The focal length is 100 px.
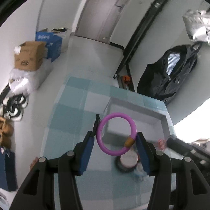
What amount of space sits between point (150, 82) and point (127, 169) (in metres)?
0.46

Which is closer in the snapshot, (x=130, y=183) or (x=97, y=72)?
(x=130, y=183)

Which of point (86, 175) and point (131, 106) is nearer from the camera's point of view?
point (86, 175)

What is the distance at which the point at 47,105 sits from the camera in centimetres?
67.5

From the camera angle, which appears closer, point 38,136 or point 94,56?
point 38,136

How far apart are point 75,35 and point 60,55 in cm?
121.8

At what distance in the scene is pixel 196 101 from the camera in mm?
327

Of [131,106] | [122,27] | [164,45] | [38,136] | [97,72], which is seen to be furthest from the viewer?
[122,27]

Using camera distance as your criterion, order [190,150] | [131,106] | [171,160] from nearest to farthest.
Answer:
1. [171,160]
2. [190,150]
3. [131,106]

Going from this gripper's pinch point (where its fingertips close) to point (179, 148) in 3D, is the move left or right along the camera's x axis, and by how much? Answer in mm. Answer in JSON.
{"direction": "right", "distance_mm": 97}

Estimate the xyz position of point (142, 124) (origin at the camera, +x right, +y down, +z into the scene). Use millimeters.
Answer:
(115, 61, 288)

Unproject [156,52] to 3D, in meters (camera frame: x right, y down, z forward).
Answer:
(0.483, -0.520, 0.775)

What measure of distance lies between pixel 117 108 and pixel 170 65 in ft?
1.16

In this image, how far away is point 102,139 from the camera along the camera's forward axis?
0.20 m

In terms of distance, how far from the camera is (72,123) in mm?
223

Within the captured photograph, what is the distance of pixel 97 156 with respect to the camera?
19.4 centimetres

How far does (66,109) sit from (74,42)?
184.1cm

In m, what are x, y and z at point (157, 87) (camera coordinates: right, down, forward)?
(0.278, -0.096, 0.475)

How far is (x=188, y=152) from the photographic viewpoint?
91 mm

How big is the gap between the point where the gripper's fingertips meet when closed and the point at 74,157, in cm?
6.9

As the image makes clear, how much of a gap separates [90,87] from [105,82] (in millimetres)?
764

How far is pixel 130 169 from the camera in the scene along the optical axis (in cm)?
18.2

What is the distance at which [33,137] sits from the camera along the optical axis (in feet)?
1.62

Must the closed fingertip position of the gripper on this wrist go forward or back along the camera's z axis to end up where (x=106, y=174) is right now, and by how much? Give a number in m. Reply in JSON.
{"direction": "forward", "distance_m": 0.043}

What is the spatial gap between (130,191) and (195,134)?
684 mm

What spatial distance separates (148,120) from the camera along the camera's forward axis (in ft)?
0.93

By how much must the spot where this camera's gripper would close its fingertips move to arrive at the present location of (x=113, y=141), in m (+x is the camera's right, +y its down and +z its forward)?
(0.005, 0.037, 0.076)
